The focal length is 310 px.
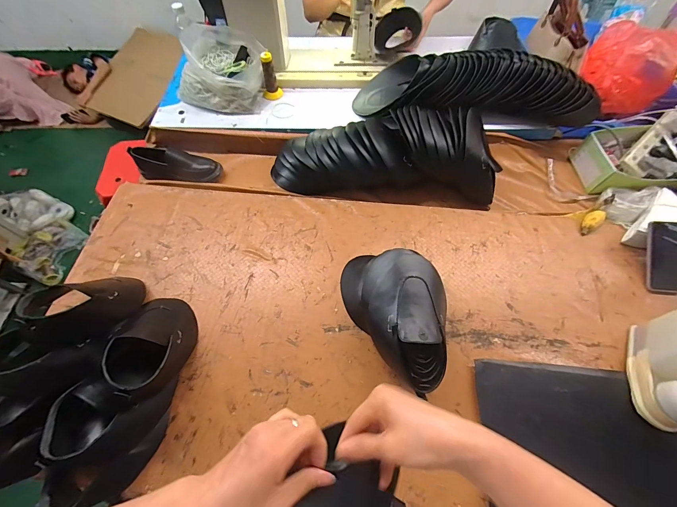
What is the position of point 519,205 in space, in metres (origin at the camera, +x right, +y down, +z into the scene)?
(0.520, -0.137, 0.889)

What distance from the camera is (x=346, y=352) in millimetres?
657

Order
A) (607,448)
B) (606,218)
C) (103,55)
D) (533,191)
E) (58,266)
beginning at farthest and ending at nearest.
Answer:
1. (103,55)
2. (58,266)
3. (533,191)
4. (606,218)
5. (607,448)

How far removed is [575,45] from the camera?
3.076 ft

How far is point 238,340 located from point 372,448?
453 millimetres

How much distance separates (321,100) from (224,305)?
2.210 feet

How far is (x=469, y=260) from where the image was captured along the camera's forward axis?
759mm

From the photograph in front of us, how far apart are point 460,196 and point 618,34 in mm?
722

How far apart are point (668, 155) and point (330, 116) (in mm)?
930

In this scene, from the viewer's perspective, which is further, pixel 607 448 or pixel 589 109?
pixel 589 109

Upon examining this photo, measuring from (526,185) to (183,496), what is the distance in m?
1.017

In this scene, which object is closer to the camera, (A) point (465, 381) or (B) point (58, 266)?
(A) point (465, 381)

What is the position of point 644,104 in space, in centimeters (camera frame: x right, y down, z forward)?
(97.8, -47.8, 99.0)

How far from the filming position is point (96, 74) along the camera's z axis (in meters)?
1.933

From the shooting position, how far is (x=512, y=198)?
89.4cm

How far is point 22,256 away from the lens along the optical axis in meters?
1.394

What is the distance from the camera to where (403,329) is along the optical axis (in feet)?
1.830

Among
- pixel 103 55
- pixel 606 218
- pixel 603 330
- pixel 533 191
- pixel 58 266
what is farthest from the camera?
pixel 103 55

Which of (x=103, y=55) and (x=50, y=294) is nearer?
(x=50, y=294)

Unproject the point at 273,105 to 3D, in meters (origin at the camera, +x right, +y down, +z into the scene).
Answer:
(-0.198, -0.451, 0.943)

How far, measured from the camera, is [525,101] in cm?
84.9

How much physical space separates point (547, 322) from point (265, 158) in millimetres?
859

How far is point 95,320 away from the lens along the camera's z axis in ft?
1.892
